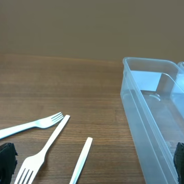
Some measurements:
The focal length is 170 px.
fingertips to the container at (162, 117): 32.7 cm
